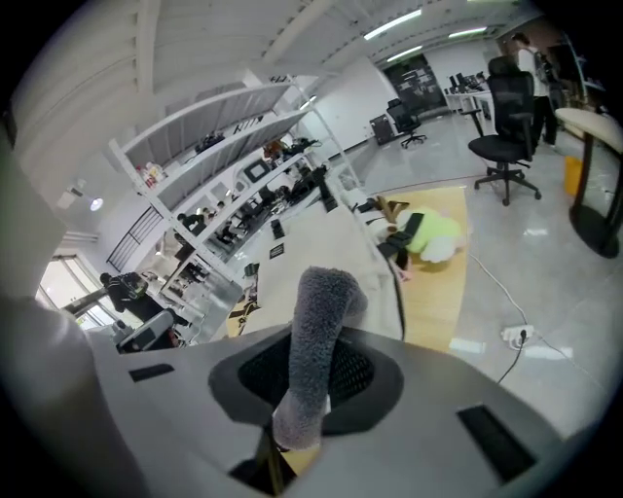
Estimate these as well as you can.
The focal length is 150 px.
The z-distance from the camera to pixel x=311, y=221 is 0.350 m.
The distance from the camera to pixel x=238, y=228 exceeds that to pixel x=313, y=213 by 3.870 m.
In camera coordinates, pixel x=211, y=337 has a depth of 1.411 m.
Comparing pixel x=242, y=309 and pixel x=342, y=202, the smaller distance from the camera belongs to pixel x=342, y=202.
The estimated depth of pixel x=337, y=324 from the camera is 0.073 m.
distance from pixel x=211, y=337 to pixel x=337, y=324 is roughly 2.031 m
